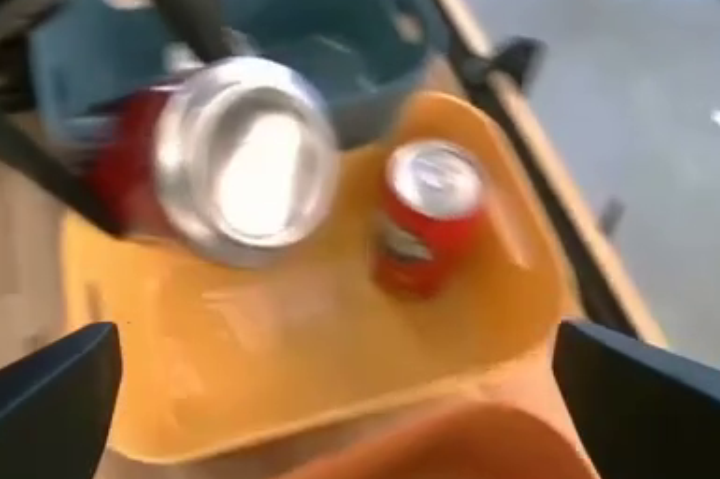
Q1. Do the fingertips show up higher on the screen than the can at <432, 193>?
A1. No.

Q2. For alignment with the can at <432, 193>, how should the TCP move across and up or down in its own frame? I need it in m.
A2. The sideways and vertical offset from the gripper's axis to the can at <432, 193> is 0.072 m right and 0.042 m down.

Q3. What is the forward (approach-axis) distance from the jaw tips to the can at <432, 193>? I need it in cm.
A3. Roughly 24.5 cm.

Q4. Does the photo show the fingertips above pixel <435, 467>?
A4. Yes.

